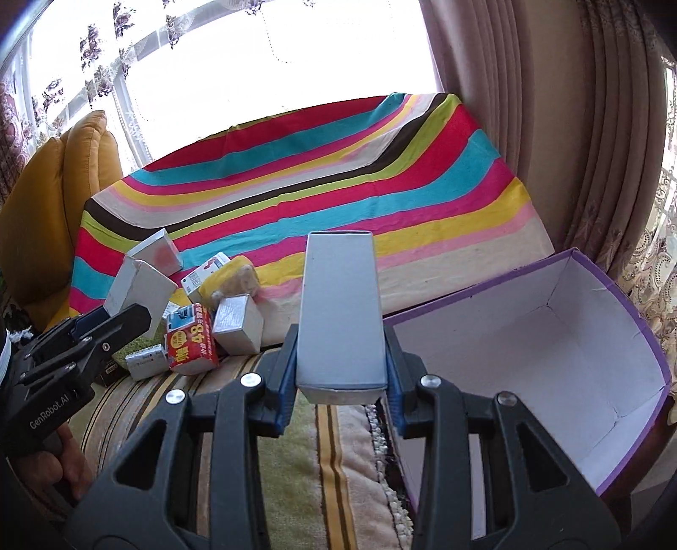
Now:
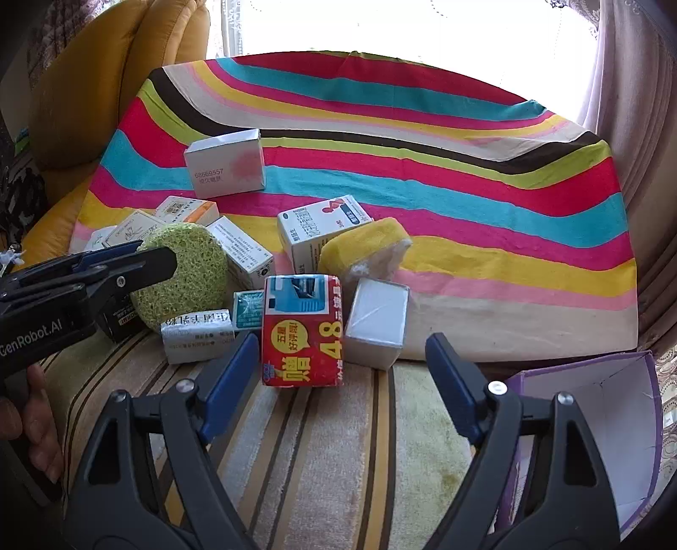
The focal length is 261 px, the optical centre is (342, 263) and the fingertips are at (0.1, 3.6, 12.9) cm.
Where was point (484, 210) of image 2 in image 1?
[344, 214]
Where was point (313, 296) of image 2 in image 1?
[187, 316]
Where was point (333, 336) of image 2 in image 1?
[197, 332]
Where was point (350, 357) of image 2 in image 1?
[220, 345]
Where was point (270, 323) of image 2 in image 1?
[169, 336]
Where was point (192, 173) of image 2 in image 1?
[134, 273]
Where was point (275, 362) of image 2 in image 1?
[173, 354]
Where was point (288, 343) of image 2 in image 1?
[178, 343]
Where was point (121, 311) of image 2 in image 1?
[106, 366]
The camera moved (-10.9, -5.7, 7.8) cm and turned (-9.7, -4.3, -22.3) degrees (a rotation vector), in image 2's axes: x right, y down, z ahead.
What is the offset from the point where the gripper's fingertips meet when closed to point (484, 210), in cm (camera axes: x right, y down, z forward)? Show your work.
Same point in image 1: (344, 214)
Lens distortion: too large to triangulate
Depth by eye ≈ 29.3 cm
Right of the camera ≈ 18.0 cm
Down from the camera ≈ -6.8 cm
Offset = (right, down, depth) - fingertips = (18.0, -6.8, 29.3) - (0.1, 3.6, 12.9) = (17.9, -10.4, 16.4) cm
Between the fingers? no
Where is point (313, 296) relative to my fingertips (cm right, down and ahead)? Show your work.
Same point in image 1: (187, 316)
Lens distortion: too large to triangulate
Depth by eye ≈ 13.2 cm
Right of the camera = (x - centre x) · depth / focal length = (313 - 342) · 13.2 / 261 = -1.5 cm
Down from the camera = (y - centre y) · depth / focal length = (296 - 263) · 13.2 / 261 = 1.7 cm
Offset = (right, down, depth) - fingertips = (-1.5, 1.7, 13.2) - (0.1, 3.6, 12.9) = (-1.6, -1.9, 0.3) cm
Between the fingers? no
